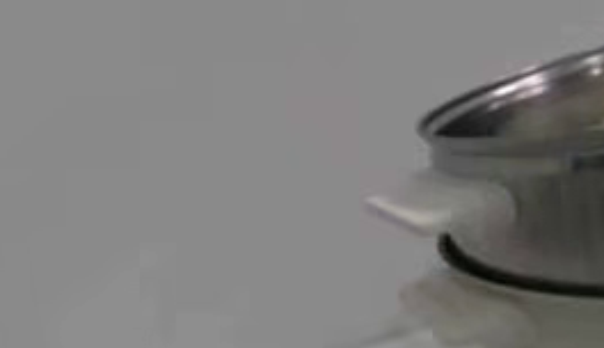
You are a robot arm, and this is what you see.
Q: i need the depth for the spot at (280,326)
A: 70.6 cm
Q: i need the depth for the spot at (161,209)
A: 66.6 cm
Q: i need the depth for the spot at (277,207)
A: 69.1 cm
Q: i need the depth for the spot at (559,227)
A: 35.3 cm
